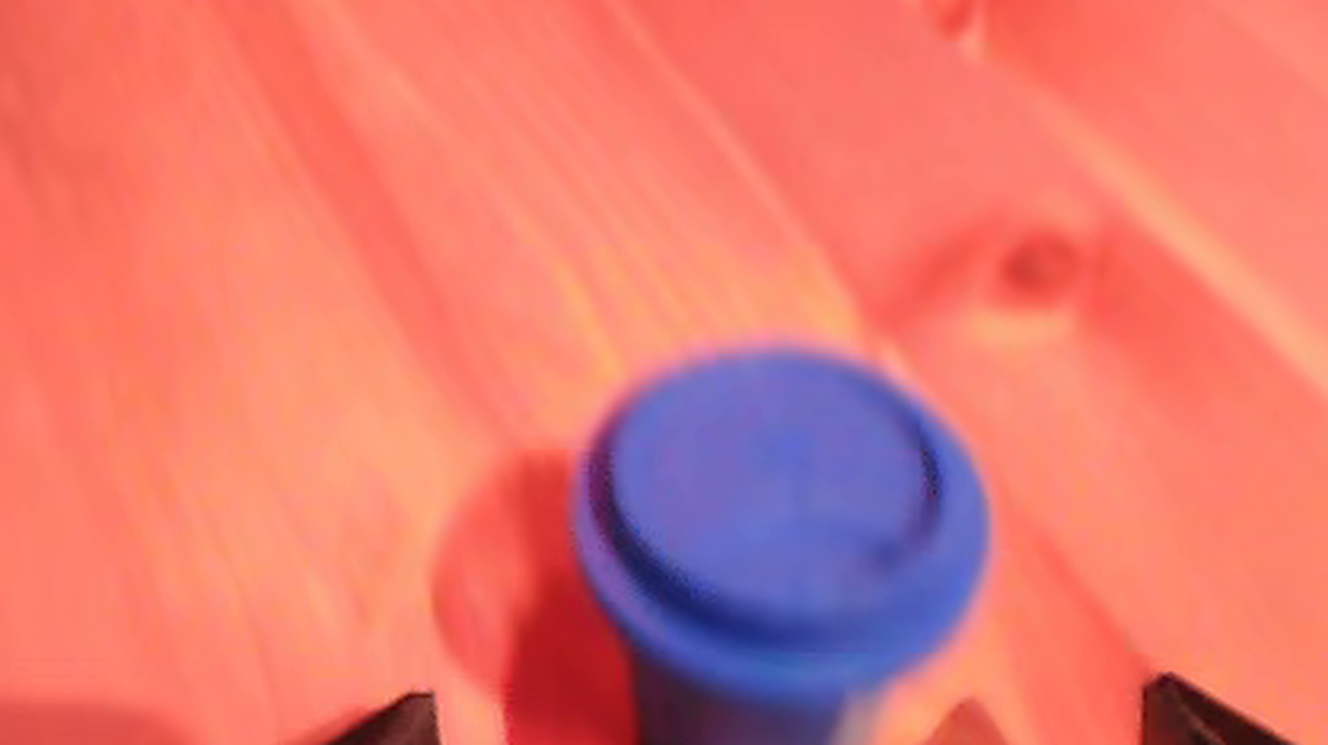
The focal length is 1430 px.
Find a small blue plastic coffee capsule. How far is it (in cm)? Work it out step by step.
Pixel: (785, 523)
Edges: (615, 625), (984, 504)
Size in pixels = sqrt((984 - 615)^2 + (625 - 504)^2) = 388 px
Physical size ≈ 3.2 cm
Distance = focal length * physical size / size in pixels = 1430 * 3.2 / 388 = 11.8 cm
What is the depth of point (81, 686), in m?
0.150
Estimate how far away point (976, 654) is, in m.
0.160
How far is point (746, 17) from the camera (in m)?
0.233
